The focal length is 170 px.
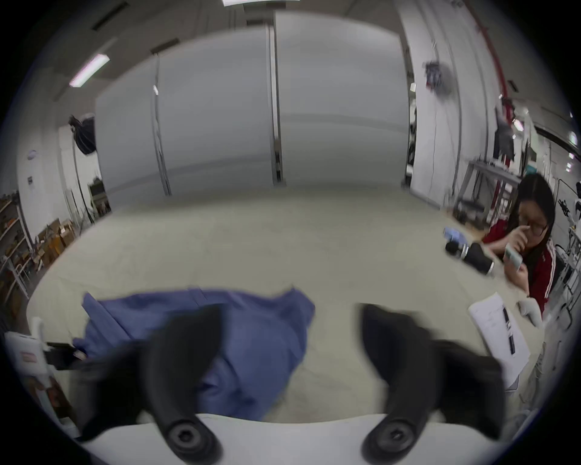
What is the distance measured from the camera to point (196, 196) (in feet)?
2.755

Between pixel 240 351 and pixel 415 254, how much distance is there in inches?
17.39

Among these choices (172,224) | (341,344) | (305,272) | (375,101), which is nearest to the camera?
(341,344)

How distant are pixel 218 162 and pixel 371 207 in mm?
1181

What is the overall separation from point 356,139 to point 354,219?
41.18 inches

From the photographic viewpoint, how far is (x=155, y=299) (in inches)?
10.32

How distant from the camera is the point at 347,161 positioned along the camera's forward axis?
4.279 feet

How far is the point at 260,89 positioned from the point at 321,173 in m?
0.838

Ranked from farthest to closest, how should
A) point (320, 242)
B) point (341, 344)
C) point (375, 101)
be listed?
point (375, 101) > point (320, 242) > point (341, 344)

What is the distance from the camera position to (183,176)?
125.0 cm

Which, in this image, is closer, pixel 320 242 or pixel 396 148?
pixel 320 242

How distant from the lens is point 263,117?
109.9 centimetres

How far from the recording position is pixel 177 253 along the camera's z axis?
404 millimetres

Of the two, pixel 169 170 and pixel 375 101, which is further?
pixel 169 170

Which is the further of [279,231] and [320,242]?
[279,231]

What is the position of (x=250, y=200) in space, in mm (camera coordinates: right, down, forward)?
(-171, -138, 710)

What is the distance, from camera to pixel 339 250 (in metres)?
0.399

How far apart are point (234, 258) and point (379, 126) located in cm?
152.1

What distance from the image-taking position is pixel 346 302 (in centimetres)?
27.3

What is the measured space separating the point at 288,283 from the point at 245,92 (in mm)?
1364

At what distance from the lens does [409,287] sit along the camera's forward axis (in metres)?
0.284

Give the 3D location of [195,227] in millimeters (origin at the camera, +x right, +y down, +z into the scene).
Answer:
(-317, -18, 519)

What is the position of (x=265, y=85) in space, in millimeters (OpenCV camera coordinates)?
(-185, -1099, 965)
